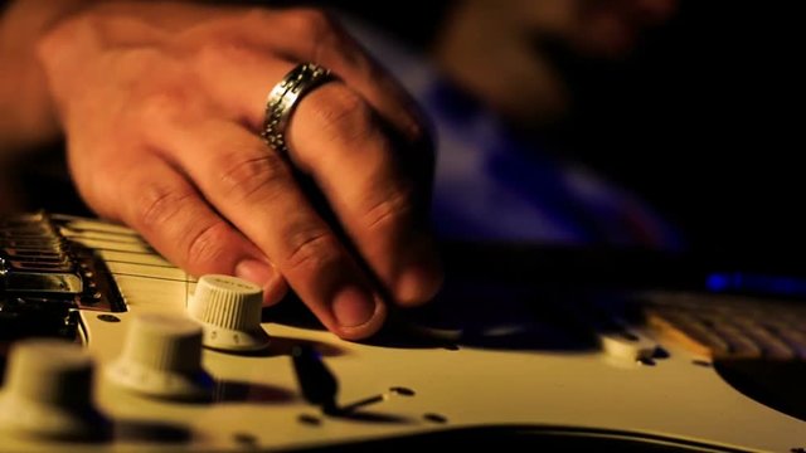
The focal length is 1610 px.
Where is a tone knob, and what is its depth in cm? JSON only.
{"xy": [163, 359], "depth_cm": 35.7}
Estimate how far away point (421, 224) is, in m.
0.448
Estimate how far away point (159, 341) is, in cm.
35.6
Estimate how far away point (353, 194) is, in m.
0.439
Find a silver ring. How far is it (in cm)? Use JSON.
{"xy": [290, 101], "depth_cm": 45.8}
